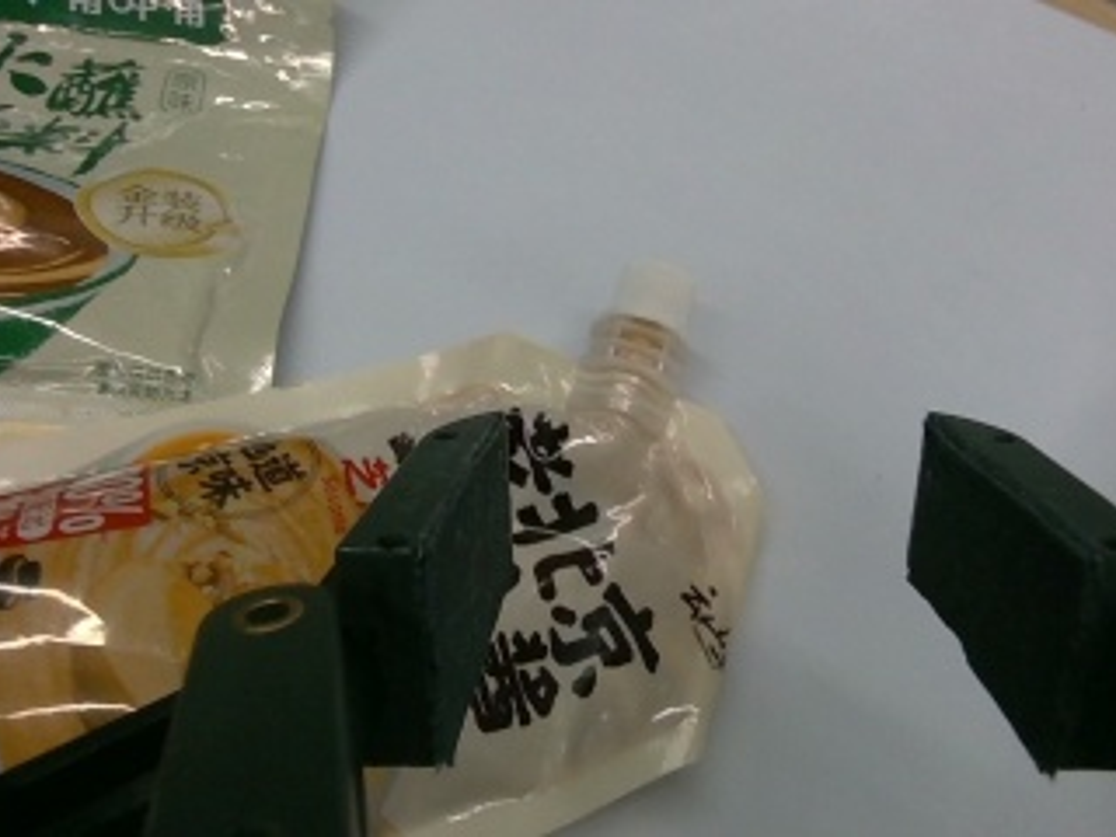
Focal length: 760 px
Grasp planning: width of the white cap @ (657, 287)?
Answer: 18mm
